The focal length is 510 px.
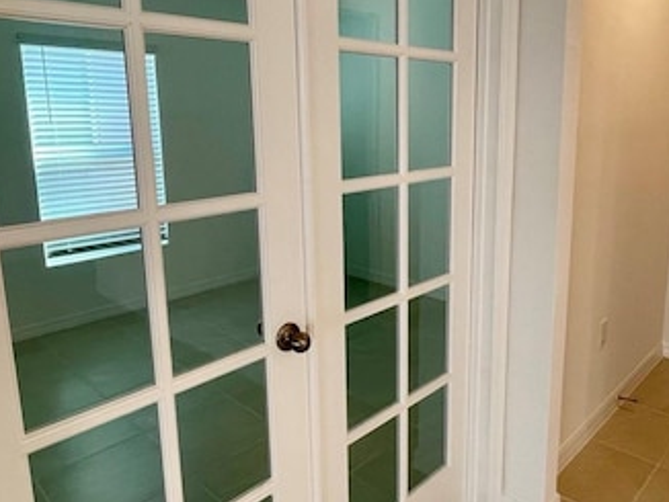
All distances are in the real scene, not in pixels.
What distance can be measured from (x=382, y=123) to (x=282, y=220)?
1.34 ft

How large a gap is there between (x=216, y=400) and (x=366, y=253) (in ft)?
1.70

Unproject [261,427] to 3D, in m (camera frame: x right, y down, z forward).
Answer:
(-0.16, 0.40, 1.22)

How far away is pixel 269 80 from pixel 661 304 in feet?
9.15

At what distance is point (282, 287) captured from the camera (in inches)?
45.8

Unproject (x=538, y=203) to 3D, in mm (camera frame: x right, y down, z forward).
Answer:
(642, -156, 1552)

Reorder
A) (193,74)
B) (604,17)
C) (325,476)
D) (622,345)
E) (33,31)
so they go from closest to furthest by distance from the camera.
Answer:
1. (33,31)
2. (193,74)
3. (325,476)
4. (604,17)
5. (622,345)

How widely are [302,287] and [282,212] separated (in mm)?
193

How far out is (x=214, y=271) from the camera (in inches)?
43.8

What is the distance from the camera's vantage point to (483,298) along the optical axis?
66.1 inches

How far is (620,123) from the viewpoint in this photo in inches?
80.4

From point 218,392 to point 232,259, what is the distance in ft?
0.95

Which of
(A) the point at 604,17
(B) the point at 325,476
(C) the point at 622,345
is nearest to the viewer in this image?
(B) the point at 325,476

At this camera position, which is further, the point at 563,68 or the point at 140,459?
the point at 563,68

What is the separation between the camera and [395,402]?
1539mm

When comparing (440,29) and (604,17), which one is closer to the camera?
(440,29)

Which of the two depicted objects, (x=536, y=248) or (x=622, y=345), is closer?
(x=536, y=248)

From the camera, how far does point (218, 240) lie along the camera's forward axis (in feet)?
3.57

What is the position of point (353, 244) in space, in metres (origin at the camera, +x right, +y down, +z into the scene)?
(0.06, -0.02, 1.33)

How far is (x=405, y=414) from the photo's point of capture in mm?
1567

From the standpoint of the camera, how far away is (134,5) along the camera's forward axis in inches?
33.4

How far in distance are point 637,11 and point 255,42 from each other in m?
1.83

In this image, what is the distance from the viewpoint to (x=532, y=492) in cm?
180
